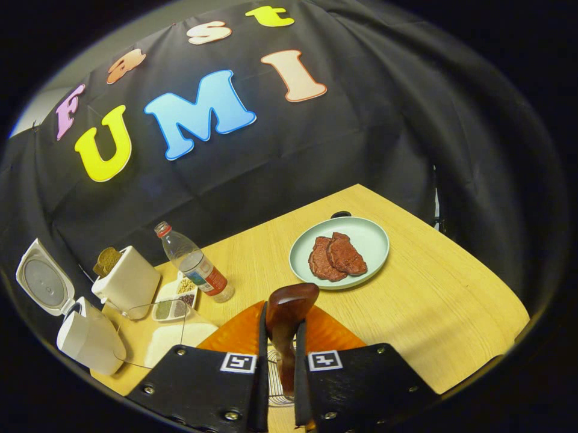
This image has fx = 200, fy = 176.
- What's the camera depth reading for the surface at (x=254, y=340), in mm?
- 83 millimetres
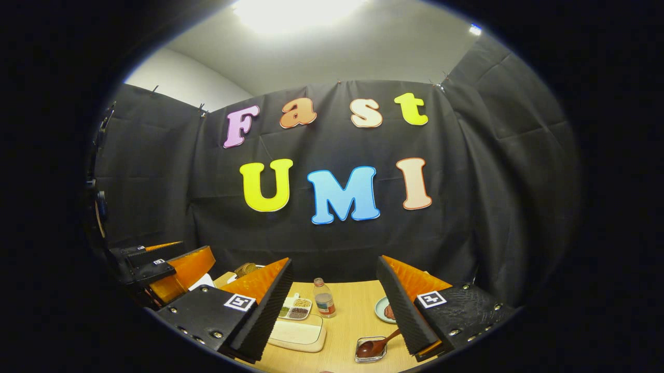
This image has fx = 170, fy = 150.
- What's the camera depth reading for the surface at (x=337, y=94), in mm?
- 959 millimetres
